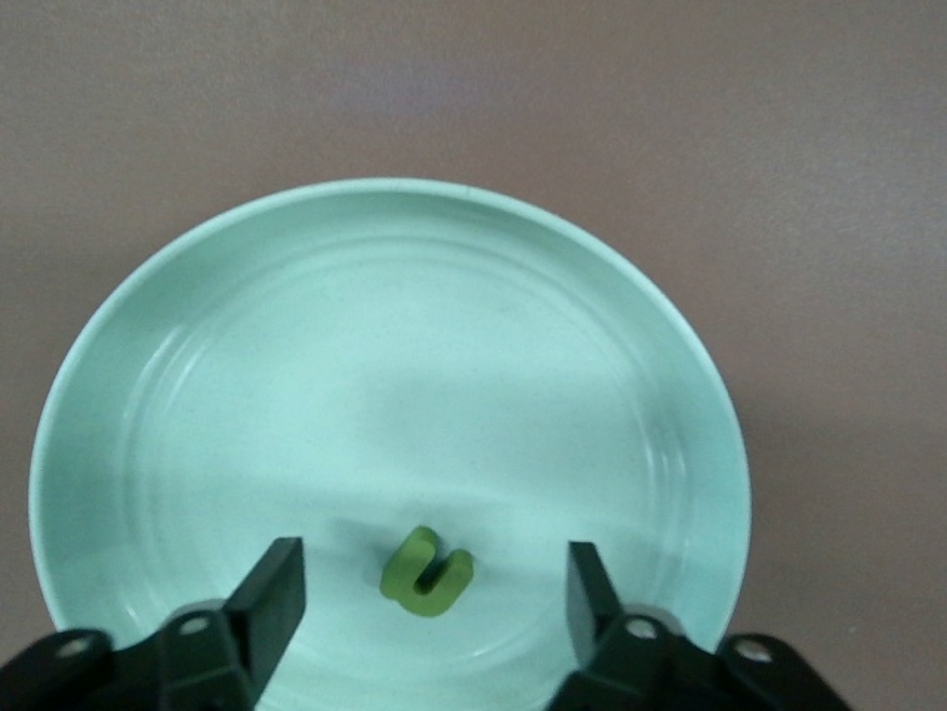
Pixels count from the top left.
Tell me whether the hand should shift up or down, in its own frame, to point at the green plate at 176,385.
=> In the gripper frame, the vertical direction toward the green plate at 176,385 is up.
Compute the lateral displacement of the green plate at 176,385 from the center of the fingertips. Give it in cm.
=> With respect to the gripper tips, the lateral displacement of the green plate at 176,385 is 7.6 cm left.
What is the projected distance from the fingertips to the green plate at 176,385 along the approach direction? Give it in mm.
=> The axial distance from the jaws to the green plate at 176,385 is 7 mm.
